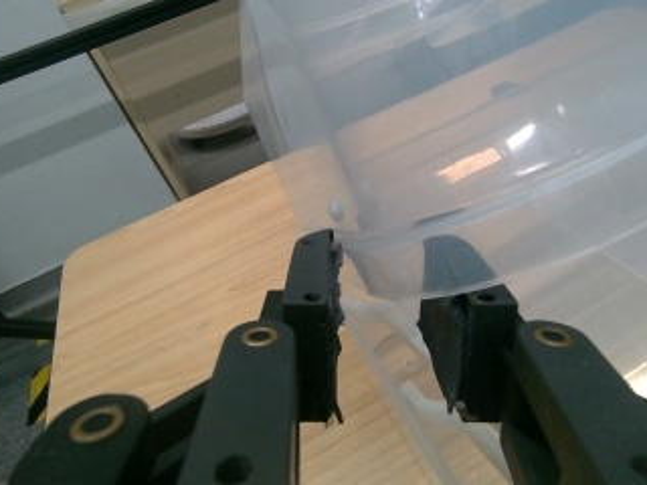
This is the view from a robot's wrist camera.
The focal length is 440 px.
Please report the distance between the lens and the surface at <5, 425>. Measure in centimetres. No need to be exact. 114
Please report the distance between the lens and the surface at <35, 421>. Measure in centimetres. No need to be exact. 112
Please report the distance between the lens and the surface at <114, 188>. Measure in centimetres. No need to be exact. 140
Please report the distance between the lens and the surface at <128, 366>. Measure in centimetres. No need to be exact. 36
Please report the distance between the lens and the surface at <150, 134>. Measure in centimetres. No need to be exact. 138
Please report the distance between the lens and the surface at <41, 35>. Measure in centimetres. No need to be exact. 114
